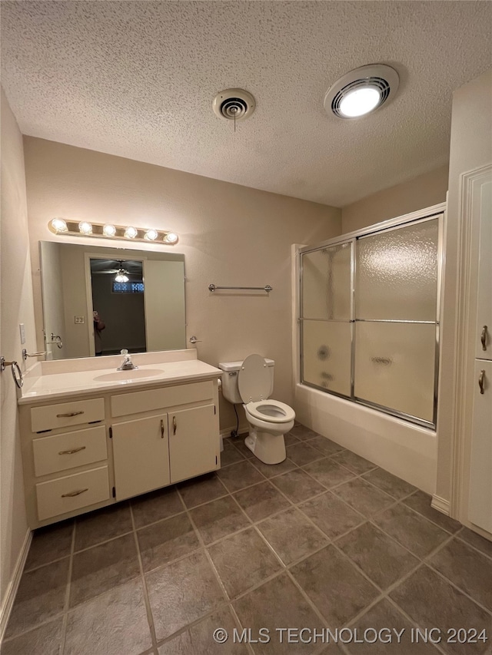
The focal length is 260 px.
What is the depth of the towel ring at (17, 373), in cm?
130.4
